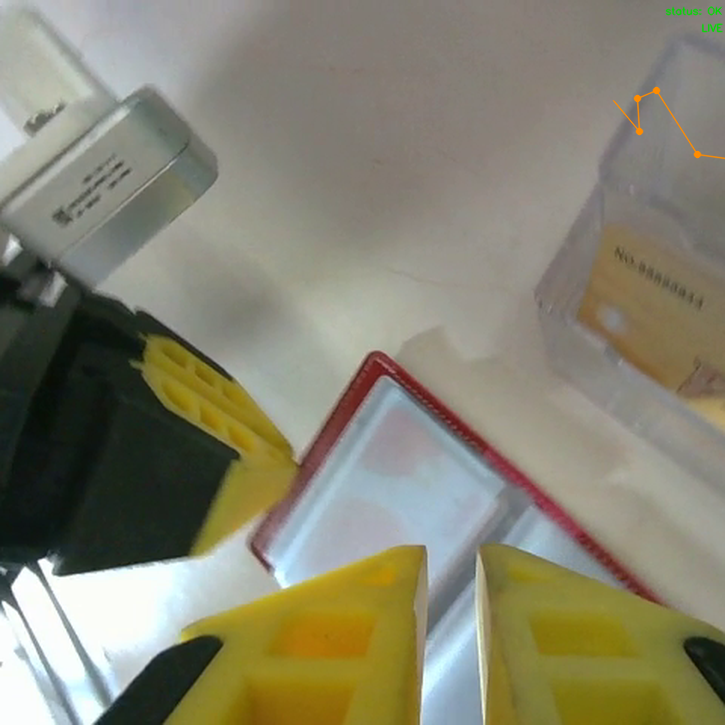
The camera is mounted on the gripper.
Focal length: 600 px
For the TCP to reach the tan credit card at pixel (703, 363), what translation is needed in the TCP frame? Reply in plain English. To bring the fingertips to the tan credit card at pixel (703, 363), the gripper must move 6.2 centimetres to the right, 0.7 centimetres up and 6.2 centimetres forward.
